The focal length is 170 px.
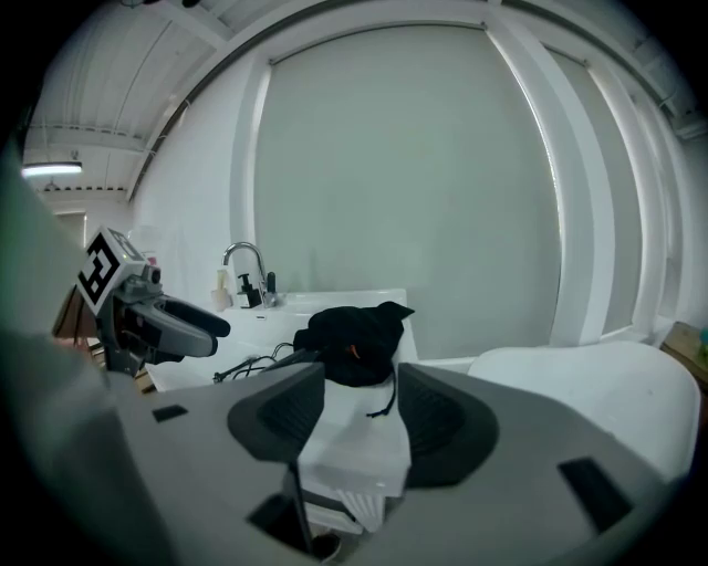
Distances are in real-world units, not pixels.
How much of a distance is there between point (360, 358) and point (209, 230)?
3.422 ft

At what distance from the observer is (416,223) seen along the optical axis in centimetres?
63.4

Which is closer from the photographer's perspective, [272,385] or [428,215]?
[272,385]

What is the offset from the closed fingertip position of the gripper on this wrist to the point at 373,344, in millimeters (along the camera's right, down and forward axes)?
(28, 29, 101)

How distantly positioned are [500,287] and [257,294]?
1.044 metres

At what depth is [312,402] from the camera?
8.7 cm

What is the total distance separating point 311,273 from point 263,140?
0.857 meters

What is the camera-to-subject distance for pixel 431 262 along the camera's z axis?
64.4cm

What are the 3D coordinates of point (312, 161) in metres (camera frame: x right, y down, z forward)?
(-0.212, -0.571, 0.686)

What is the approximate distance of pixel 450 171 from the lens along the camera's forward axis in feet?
1.863

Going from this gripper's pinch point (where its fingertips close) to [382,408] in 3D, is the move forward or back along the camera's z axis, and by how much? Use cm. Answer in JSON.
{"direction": "forward", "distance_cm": 6.8}

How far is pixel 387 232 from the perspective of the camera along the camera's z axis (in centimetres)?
66.4

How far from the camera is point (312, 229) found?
0.733 m

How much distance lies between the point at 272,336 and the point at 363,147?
0.870m

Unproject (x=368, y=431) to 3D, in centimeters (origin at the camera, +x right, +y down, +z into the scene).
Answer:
(1.3, 16.2, 14.3)

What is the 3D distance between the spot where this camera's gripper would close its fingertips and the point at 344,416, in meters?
0.129

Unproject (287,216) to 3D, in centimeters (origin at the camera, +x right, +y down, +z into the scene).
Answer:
(-34.2, -31.9, 75.4)

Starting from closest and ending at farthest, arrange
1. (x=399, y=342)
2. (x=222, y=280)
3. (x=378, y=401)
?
(x=378, y=401)
(x=399, y=342)
(x=222, y=280)

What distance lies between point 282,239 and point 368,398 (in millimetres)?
786

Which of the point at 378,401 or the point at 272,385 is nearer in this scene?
the point at 272,385

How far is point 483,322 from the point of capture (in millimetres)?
626

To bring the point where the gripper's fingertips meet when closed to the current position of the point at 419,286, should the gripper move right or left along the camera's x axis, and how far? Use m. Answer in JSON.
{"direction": "right", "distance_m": 0.269}

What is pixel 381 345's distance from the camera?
202mm

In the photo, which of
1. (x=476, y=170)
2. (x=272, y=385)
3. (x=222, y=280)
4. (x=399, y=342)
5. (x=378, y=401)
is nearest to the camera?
(x=272, y=385)

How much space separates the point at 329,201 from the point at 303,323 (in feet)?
1.721

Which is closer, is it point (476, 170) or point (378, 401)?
point (378, 401)

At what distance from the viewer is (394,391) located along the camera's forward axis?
188 millimetres
